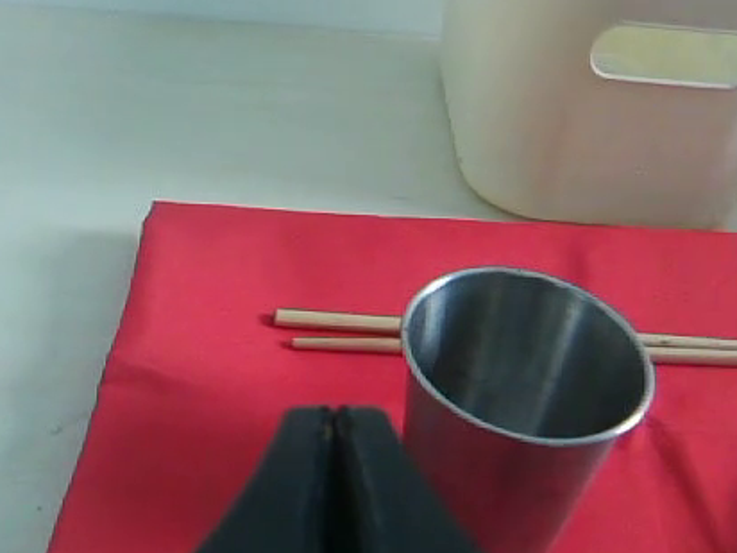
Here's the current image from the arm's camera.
[INFO] range to the steel cup at column 526, row 385: 31 cm
[INFO] fingertip-to-steel cup at column 526, row 385 lateral offset: right: 7 cm
